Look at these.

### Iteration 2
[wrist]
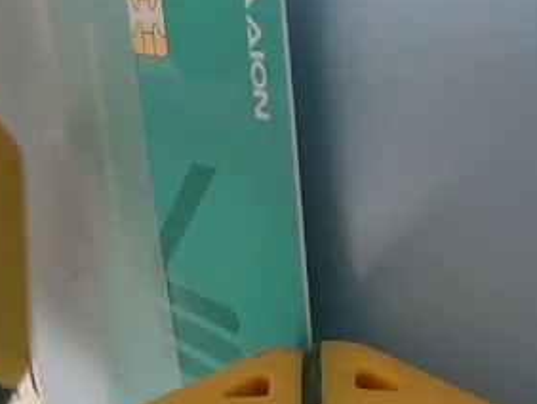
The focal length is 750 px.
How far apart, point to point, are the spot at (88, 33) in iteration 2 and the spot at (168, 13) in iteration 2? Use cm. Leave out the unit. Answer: 2.2

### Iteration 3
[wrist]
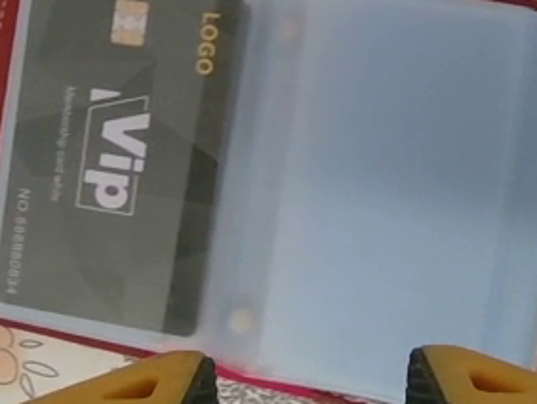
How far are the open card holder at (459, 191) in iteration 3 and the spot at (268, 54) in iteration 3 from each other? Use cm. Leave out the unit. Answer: 5.6
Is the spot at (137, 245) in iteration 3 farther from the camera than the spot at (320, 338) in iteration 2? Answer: Yes
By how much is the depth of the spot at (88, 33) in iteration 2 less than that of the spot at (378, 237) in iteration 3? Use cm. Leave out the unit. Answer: 6.5
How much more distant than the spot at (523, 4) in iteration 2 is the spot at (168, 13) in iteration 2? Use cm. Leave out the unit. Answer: 2.6
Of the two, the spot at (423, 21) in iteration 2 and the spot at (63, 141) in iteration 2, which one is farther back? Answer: spot at (63, 141) in iteration 2
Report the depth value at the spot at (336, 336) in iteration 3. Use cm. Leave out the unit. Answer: 18.3
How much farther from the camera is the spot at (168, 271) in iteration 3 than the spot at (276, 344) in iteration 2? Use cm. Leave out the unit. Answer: 8.6
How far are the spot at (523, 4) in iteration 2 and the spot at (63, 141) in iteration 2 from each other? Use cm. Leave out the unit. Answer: 8.7
